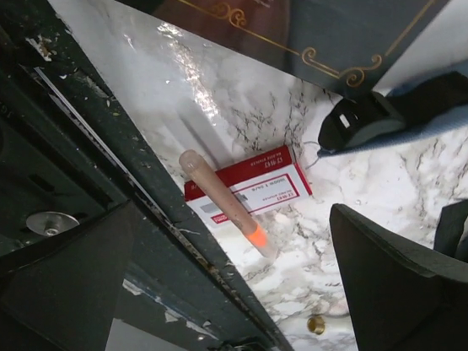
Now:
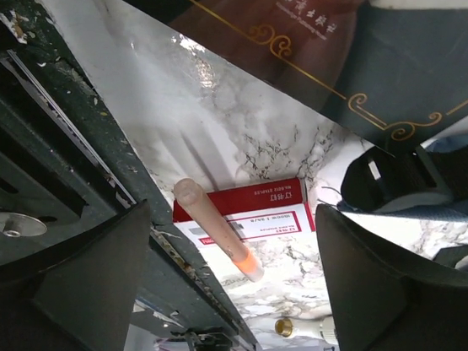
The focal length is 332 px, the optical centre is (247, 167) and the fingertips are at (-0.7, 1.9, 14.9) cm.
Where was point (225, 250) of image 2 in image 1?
[233, 219]
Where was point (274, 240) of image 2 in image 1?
[281, 217]
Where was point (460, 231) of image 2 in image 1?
[454, 184]
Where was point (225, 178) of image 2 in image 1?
[223, 154]
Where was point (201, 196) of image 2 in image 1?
[202, 162]
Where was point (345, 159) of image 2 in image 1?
[320, 119]
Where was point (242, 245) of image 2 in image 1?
[250, 219]
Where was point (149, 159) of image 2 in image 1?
[157, 145]
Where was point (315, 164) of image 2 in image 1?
[298, 129]
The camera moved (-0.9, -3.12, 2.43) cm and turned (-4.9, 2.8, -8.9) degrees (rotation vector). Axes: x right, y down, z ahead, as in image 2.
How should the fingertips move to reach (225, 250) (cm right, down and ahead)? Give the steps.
Same point in image 1: (233, 219)
Lens distortion: small
Without the rotation = (233, 219) rotated by (4.9, -2.8, 8.9) degrees = (211, 186)
Disparity in y = 186 - 250 = -64 px
Pixels from centre = 186 - 167 = 19 px
Depth = (focal length * move down - pixels from centre * move ahead) / disparity = (332 * (-3.12) - 19 * 2.43) / (-64) = (-1035.84 - 46.17) / (-64) = -1082.01 / (-64) = 16.9 cm
Right of the camera = (x - centre x) * depth / focal length = (225 - 247) * 16.9 / 332 = -1.1 cm
Down from the camera = (y - centre y) * depth / focal length = (250 - 167) * 16.9 / 332 = 4.2 cm
From the fingertips = (right, down, depth) - fingertips = (-1.1, 4.2, 16.9) - (-0.7, 1.9, 14.9) = (-0.4, 2.3, 2.0) cm
Between the fingers? no
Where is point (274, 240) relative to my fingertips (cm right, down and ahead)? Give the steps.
Same point in image 1: (281, 217)
Lens distortion: small
Without the rotation = (281, 217) rotated by (4.9, -2.8, 8.9) degrees = (259, 192)
Disparity in y = 192 - 240 = -48 px
Pixels from centre = 192 - 167 = 25 px
Depth = (focal length * move down - pixels from centre * move ahead) / disparity = (332 * (-3.12) - 25 * 2.43) / (-48) = (-1035.84 - 60.75) / (-48) = -1096.59 / (-48) = 22.8 cm
Right of the camera = (x - centre x) * depth / focal length = (274 - 247) * 22.8 / 332 = 1.9 cm
Down from the camera = (y - centre y) * depth / focal length = (240 - 167) * 22.8 / 332 = 5.0 cm
From the fingertips = (right, down, depth) - fingertips = (1.9, 5.0, 22.8) - (-0.7, 1.9, 14.9) = (2.6, 3.1, 7.9) cm
Between the fingers? no
